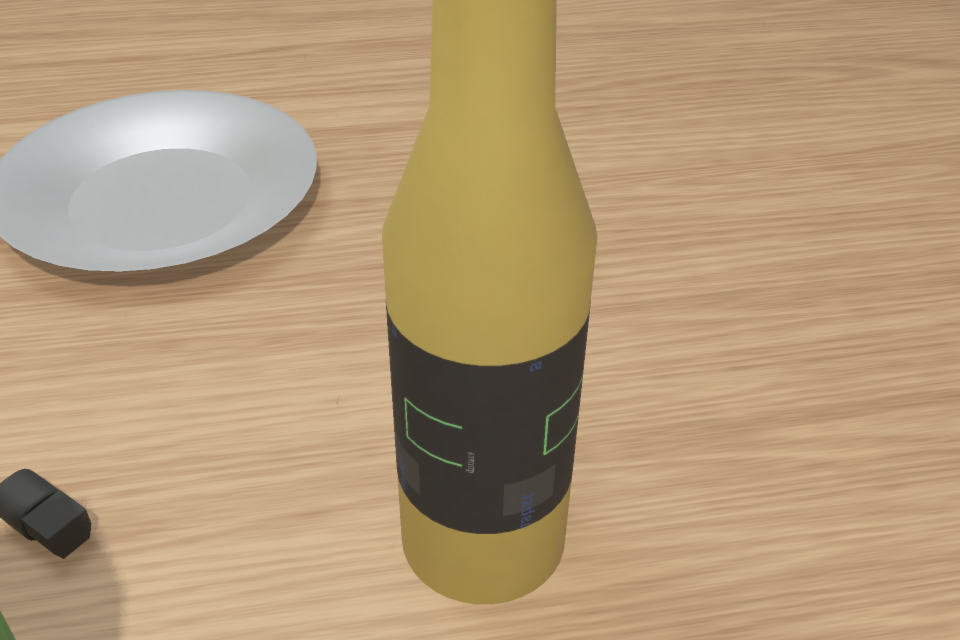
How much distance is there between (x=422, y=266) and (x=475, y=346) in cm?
2.6

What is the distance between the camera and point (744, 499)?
39.5cm

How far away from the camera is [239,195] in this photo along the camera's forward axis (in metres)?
0.534

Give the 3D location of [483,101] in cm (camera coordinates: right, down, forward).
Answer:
(0.1, -5.2, 24.5)

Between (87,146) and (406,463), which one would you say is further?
(87,146)

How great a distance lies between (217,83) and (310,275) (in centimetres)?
19.9

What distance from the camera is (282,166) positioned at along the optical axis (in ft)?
1.767

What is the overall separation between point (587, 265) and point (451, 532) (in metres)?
0.107

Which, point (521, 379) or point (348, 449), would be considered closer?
point (521, 379)

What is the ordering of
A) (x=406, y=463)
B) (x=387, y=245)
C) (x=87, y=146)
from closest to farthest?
(x=387, y=245) → (x=406, y=463) → (x=87, y=146)

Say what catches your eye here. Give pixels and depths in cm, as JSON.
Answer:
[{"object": "plate", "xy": [153, 180], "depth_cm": 54.3}]

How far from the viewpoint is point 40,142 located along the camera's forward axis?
54.4cm

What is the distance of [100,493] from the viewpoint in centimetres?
39.4

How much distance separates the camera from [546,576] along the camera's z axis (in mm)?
364

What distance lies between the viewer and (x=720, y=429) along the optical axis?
421mm

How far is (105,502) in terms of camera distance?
0.390 meters

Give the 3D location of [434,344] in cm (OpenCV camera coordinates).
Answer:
(-1.2, 0.7, 28.3)

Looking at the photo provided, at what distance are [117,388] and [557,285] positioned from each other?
0.789ft
